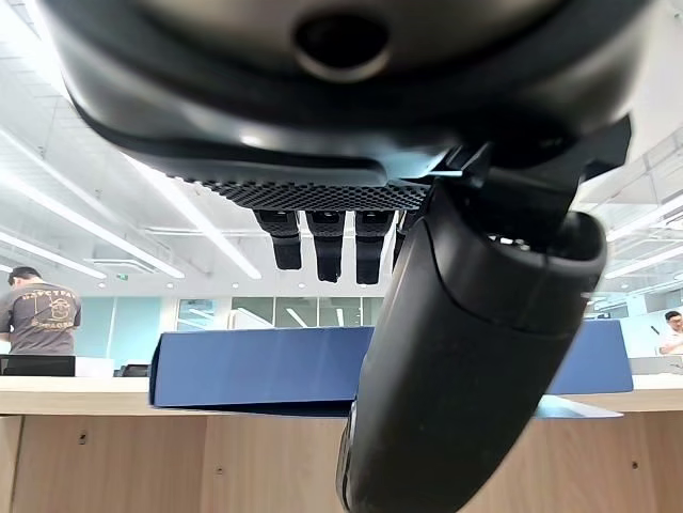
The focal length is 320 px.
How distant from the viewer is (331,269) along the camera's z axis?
17.3 cm

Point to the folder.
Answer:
(257, 364)

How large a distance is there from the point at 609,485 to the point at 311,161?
1.933 ft

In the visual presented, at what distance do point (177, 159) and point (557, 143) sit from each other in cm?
6.3

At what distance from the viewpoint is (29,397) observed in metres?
0.221

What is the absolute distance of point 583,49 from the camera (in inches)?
1.60

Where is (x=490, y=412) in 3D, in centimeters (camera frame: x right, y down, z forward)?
(2.7, 2.9, 6.5)

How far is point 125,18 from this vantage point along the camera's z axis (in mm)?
39

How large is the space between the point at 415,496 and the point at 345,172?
80 mm

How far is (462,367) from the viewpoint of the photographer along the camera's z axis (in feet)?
0.201

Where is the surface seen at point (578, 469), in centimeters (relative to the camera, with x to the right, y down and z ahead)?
(29.7, 26.9, 42.7)

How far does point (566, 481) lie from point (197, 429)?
0.482 m

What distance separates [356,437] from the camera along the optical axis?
0.085 metres

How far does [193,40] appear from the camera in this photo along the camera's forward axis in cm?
4.1

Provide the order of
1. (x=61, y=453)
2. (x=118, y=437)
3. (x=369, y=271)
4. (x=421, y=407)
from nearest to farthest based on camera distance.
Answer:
(x=421, y=407) → (x=369, y=271) → (x=61, y=453) → (x=118, y=437)

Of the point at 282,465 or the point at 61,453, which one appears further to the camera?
the point at 282,465

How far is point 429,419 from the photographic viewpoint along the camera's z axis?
2.72 inches

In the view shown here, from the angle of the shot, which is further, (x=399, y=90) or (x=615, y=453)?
(x=615, y=453)
